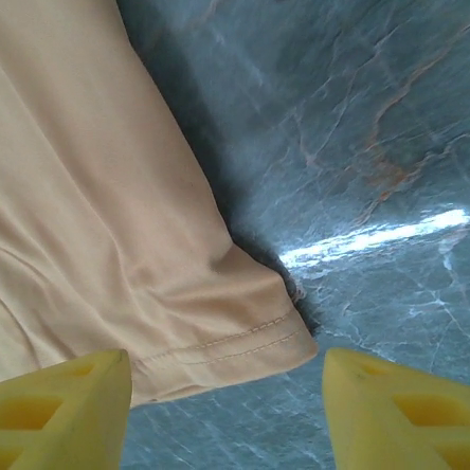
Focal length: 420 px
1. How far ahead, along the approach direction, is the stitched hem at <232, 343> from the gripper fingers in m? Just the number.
0.048
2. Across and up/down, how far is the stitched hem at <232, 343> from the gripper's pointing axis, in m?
right: 0.002, down: 0.038
